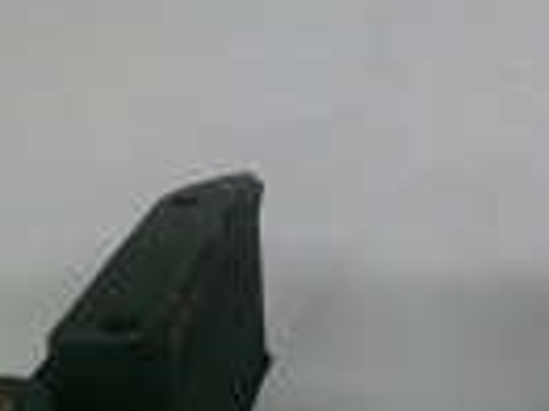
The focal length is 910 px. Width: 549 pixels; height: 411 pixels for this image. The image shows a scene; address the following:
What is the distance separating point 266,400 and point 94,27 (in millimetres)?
78

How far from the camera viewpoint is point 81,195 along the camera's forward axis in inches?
5.63

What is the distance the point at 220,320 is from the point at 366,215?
0.054 m

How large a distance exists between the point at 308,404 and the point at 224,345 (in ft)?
0.119

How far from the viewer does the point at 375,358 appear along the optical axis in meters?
0.121

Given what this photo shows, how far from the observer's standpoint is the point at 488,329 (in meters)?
0.121

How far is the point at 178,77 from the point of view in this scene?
6.11 inches

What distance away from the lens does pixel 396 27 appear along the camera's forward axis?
0.157 meters

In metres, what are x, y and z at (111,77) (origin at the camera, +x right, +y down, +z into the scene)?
(-0.026, -0.021, 0.157)

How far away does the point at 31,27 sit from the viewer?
0.166m

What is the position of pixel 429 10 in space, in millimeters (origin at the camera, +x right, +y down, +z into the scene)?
(28, -34, 158)

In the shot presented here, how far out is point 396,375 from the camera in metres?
0.120

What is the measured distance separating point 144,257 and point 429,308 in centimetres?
5.3

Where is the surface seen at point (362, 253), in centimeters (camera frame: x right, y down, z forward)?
(1.3, 0.7, 13.1)

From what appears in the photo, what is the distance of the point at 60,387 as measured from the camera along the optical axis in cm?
7.3

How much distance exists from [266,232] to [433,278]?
0.026m

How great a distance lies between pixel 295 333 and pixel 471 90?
0.051m

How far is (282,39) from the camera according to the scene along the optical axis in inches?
6.21
